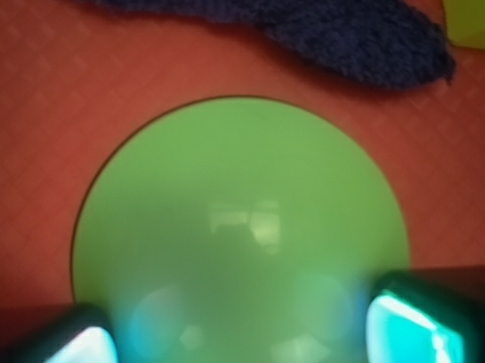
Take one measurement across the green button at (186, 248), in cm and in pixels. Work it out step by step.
Physical size ≈ 6.1 cm
Endpoints: (81, 211), (364, 311)
Size in the image = √((364 − 81)² + (311 − 211)²) = 300 px
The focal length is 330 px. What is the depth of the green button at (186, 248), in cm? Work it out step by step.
Distance = focal length × physical size ÷ size in the image = 330 × 6.1 ÷ 300 = 6.7 cm
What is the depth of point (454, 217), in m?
0.104
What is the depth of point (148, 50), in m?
0.101
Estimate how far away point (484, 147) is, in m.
0.106
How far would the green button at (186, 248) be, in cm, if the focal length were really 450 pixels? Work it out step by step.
Distance = focal length × physical size ÷ size in the image = 450 × 6.1 ÷ 300 = 9.2 cm
